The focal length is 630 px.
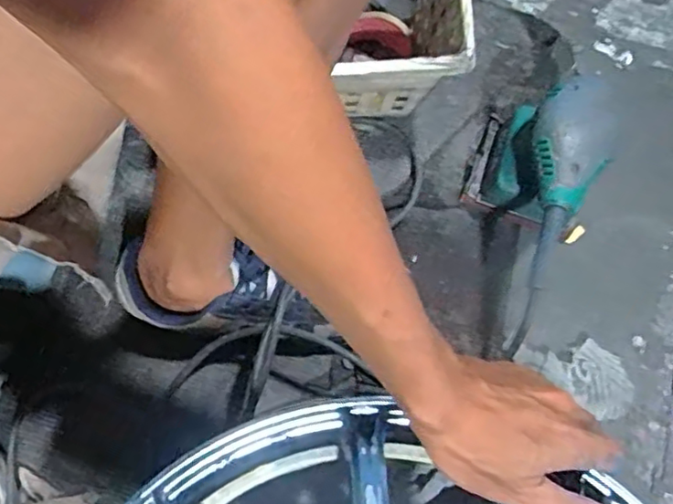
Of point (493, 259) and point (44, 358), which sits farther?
point (493, 259)

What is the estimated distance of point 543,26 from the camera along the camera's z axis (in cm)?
69.9

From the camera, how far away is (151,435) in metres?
0.571

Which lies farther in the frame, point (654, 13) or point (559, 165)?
point (654, 13)

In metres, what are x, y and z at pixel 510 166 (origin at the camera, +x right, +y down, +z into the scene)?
(0.157, -0.078, 0.587)

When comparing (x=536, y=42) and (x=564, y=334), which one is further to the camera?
(x=536, y=42)

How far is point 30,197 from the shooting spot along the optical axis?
1.154 ft

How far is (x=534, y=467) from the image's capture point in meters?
0.352

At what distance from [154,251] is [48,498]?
0.822 ft

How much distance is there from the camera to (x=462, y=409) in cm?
34.8

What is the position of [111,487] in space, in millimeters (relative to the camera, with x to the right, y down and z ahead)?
(-201, 210, 556)

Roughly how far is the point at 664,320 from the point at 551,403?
31.2cm

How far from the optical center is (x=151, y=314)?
0.524 metres

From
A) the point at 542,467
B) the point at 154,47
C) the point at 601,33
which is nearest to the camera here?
the point at 154,47

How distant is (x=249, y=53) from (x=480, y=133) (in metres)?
0.483

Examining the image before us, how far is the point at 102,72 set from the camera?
214mm

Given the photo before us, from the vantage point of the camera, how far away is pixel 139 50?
206 mm

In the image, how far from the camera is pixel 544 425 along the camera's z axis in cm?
36.1

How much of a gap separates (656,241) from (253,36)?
55.3 cm

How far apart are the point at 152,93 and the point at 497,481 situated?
0.271 meters

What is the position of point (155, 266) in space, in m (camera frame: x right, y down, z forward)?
(-0.145, 0.011, 0.501)

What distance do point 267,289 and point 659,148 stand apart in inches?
16.91

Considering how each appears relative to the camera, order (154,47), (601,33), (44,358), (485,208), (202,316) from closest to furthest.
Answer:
(154,47), (202,316), (44,358), (485,208), (601,33)
